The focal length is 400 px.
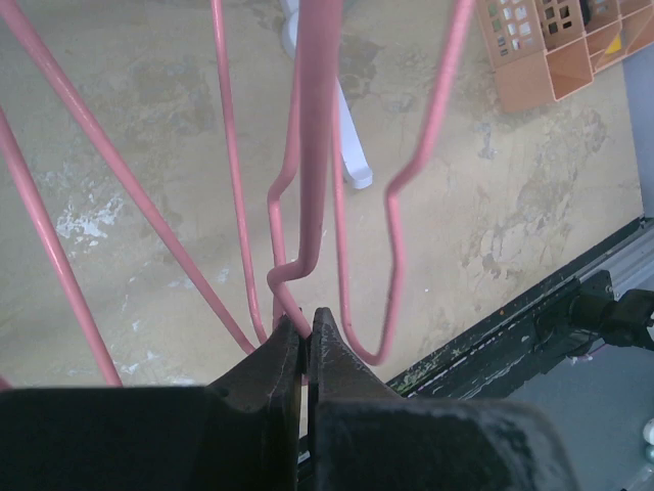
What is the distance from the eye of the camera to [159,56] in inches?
16.33

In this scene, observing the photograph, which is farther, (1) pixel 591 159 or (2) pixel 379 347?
(1) pixel 591 159

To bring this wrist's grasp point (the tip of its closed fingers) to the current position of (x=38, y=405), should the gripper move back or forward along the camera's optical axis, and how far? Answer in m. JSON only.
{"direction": "back", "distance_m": 0.116}

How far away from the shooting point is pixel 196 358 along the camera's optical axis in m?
0.467

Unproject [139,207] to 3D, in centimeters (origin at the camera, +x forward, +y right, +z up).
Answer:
(41.8, -20.4, 4.4)

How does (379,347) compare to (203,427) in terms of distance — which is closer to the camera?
(203,427)

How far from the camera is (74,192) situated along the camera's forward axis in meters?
0.399

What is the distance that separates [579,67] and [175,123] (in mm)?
548

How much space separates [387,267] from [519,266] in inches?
10.11

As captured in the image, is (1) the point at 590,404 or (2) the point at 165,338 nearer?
(2) the point at 165,338

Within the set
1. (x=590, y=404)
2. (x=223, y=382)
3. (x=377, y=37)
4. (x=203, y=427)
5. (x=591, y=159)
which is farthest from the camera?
(x=590, y=404)

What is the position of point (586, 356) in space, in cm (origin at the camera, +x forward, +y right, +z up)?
(74.9, 48.4, -20.5)

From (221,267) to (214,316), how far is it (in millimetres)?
59

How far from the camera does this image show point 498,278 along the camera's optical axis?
2.114ft

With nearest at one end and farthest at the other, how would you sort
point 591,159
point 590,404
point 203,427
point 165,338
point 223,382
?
point 203,427, point 223,382, point 165,338, point 591,159, point 590,404

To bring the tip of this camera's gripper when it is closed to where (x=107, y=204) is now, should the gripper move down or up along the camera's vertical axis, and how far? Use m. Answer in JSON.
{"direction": "up", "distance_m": 0.072}

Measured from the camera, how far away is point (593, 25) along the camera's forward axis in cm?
58.7

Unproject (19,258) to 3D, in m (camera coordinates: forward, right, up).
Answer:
(0.387, -0.307, -0.009)

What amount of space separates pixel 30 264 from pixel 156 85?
0.222 m

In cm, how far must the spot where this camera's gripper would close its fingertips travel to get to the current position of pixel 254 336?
36.6

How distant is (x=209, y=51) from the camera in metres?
0.434

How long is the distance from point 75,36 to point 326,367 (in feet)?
1.485

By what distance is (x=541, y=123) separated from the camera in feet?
2.110

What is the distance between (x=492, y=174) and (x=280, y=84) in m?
0.350

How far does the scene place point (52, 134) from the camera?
38.6 centimetres

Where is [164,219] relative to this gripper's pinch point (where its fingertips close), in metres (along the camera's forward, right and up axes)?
(0.287, -0.176, 0.057)

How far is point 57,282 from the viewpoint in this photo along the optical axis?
40.2cm
